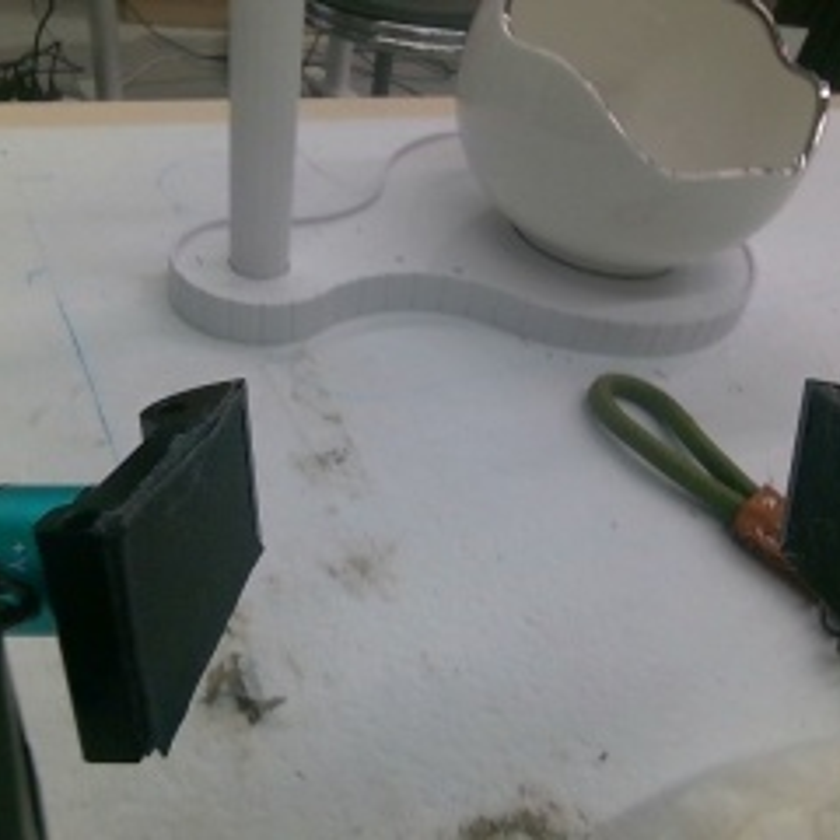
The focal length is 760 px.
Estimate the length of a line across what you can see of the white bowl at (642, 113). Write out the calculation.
Actual size ~ 13.0 cm
Edges: (463, 138), (817, 138)
Apparent size = 817 - 463 = 354 px
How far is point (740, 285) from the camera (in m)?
0.324
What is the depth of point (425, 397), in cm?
24.7
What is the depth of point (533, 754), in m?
0.165
